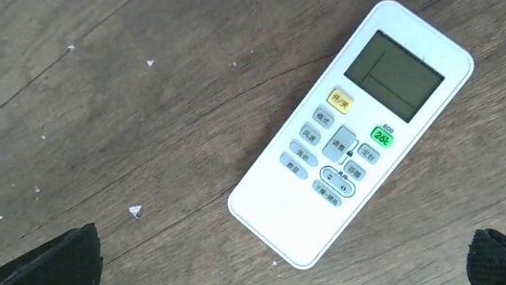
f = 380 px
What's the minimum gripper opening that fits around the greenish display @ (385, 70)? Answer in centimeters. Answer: 2.7 cm
